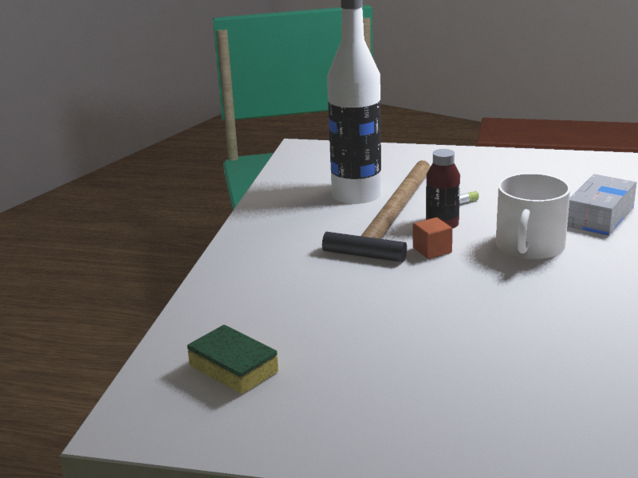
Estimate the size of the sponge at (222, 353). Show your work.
Physical size ≈ 9.3 cm
Edges: (195, 340), (269, 377)
Size in pixels = √((269 - 195)² + (377 - 340)²) = 83 px
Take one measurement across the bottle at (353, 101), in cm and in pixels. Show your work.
Physical size ≈ 7.4 cm
Edges: (328, 102), (380, 101)
Size in pixels = √((380 - 328)² + (102 - 101)²) = 52 px
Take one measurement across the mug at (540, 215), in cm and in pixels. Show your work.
Physical size ≈ 8.9 cm
Edges: (497, 214), (567, 217)
Size in pixels = √((567 - 497)² + (217 - 214)²) = 70 px
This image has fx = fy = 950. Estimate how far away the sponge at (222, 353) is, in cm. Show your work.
Distance = focal length · physical size / size in pixels = 950 · 9.3 / 83 = 106.4 cm
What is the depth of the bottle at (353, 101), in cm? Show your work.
Distance = focal length · physical size / size in pixels = 950 · 7.4 / 52 = 135.2 cm
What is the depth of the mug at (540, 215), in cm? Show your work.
Distance = focal length · physical size / size in pixels = 950 · 8.9 / 70 = 120.8 cm
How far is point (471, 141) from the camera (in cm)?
393.5
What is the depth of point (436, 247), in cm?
124.0
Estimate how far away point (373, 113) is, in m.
1.356
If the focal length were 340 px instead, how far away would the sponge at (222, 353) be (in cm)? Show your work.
Distance = focal length · physical size / size in pixels = 340 · 9.3 / 83 = 38.1 cm
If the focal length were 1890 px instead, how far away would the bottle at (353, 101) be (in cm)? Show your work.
Distance = focal length · physical size / size in pixels = 1890 · 7.4 / 52 = 269.0 cm
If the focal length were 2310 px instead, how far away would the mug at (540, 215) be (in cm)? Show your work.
Distance = focal length · physical size / size in pixels = 2310 · 8.9 / 70 = 293.7 cm
